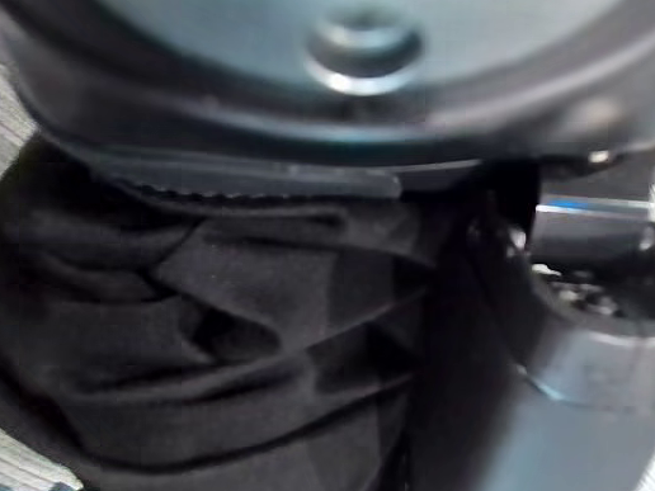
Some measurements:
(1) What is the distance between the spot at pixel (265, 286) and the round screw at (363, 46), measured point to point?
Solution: 3.9 cm
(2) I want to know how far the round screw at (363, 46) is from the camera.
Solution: 4.9 cm
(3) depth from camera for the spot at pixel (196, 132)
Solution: 5.9 cm
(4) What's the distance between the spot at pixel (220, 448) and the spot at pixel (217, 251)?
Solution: 3.8 cm
